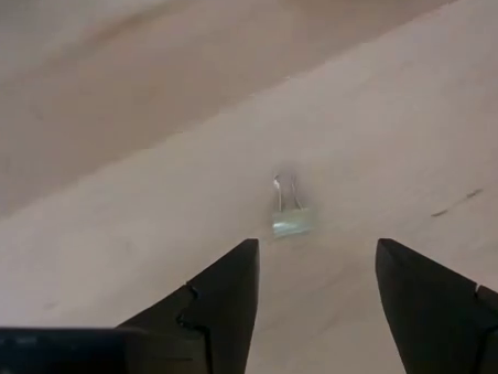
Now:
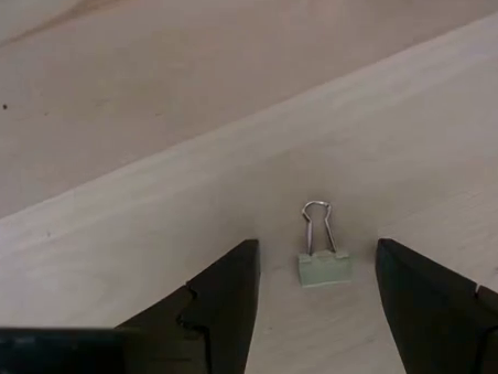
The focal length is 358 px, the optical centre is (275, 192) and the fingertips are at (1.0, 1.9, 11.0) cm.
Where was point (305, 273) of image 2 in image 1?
[277, 227]
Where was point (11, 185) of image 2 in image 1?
[39, 175]
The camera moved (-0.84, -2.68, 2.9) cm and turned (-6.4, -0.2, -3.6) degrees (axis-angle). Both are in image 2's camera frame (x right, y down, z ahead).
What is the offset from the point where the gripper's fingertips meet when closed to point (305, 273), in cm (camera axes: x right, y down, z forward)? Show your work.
Match in image 1: (277, 227)
Lens distortion: small
Corrected for the turn = (277, 227) rotated by (6.4, 0.2, 3.6) degrees = (277, 187)
Disparity in y = 187 - 273 = -86 px
Pixels from centre = 187 - 192 = -5 px
Depth = (focal length * move down - pixels from centre * move ahead) / disparity = (358 * (-2.68) - (-5) * 2.9) / (-86) = (-959.44 - (-14.5)) / (-86) = -944.94 / (-86) = 11.0 cm
Right of the camera = (x - centre x) * depth / focal length = (305 - 275) * 11.0 / 358 = 0.9 cm
Down from the camera = (y - centre y) * depth / focal length = (273 - 192) * 11.0 / 358 = 2.5 cm
From the fingertips = (right, down, depth) - fingertips = (0.9, 2.5, 11.0) - (1.0, 1.9, 11.0) = (-0.1, 0.6, 0.0) cm
Between the fingers? yes
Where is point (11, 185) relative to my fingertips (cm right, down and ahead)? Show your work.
Match in image 1: (39, 175)
Lens distortion: small
Corrected for the turn = (39, 175) rotated by (6.4, 0.2, 3.6) degrees = (40, 120)
Disparity in y = 120 - 185 = -65 px
Pixels from centre = 120 - 192 = -72 px
Depth = (focal length * move down - pixels from centre * move ahead) / disparity = (358 * (-2.68) - (-72) * 2.9) / (-65) = (-959.44 - (-208.8)) / (-65) = -750.64 / (-65) = 11.5 cm
Right of the camera = (x - centre x) * depth / focal length = (11 - 275) * 11.5 / 358 = -8.5 cm
Down from the camera = (y - centre y) * depth / focal length = (185 - 192) * 11.5 / 358 = -0.2 cm
From the fingertips = (right, down, depth) - fingertips = (-8.5, -0.2, 11.5) - (1.0, 1.9, 11.0) = (-9.5, -2.1, 0.5) cm
Between the fingers? no
